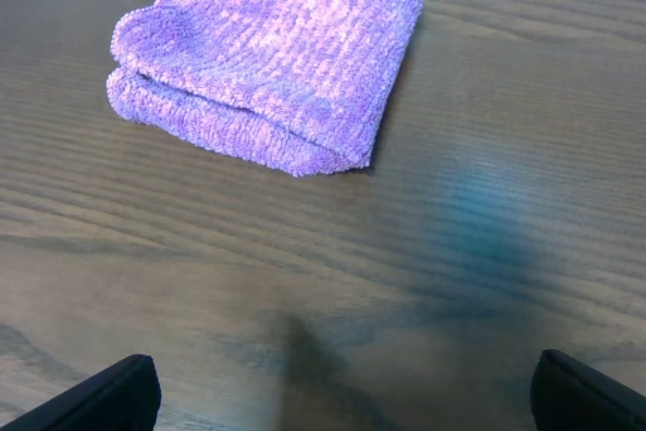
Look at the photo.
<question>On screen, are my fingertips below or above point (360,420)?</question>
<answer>In the 2D image, the fingertips are above point (360,420).</answer>
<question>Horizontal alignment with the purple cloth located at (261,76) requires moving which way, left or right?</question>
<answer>From what I can see, left.</answer>
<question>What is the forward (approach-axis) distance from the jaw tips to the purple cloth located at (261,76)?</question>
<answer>Roughly 15.5 centimetres ahead of the tips.</answer>
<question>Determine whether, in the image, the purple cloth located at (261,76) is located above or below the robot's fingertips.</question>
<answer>The purple cloth located at (261,76) appears above the robot's fingertips in the image.</answer>
